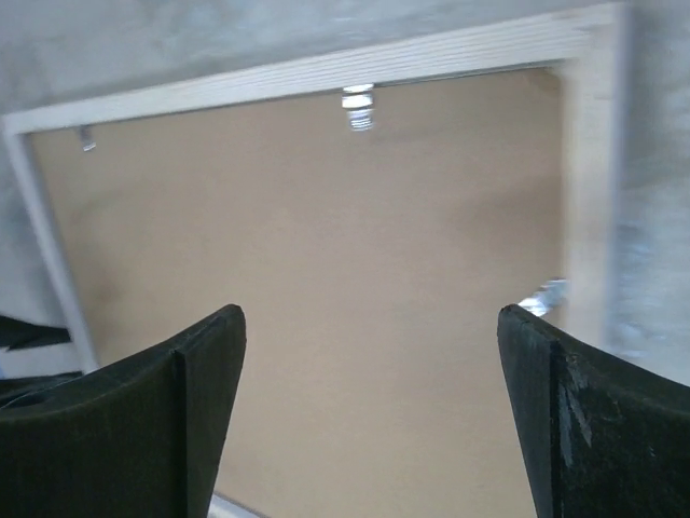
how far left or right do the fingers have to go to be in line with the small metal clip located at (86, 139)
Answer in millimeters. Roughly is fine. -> Around 217 millimetres left.
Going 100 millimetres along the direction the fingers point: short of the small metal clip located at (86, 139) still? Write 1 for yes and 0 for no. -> 1
